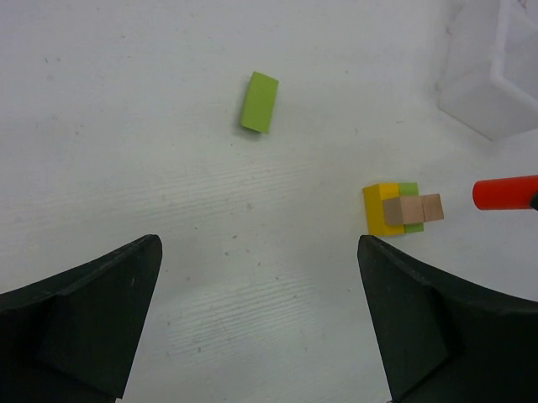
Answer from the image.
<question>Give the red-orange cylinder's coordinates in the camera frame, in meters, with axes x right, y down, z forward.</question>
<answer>(0.173, -0.008, 0.239)</answer>
